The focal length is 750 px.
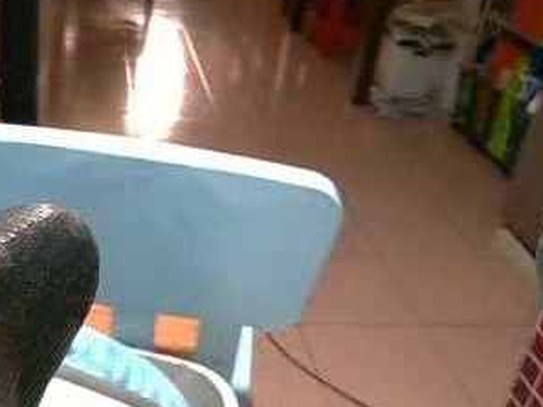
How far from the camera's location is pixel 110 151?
25.86 inches

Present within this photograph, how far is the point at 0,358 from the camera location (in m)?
0.075

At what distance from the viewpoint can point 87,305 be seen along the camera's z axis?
0.331ft

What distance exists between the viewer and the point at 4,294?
0.078 m

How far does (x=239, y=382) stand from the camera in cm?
83.4

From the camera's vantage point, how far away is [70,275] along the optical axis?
3.74 inches

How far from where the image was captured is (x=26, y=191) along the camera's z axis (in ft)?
2.216

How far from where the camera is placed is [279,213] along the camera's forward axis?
0.693 meters
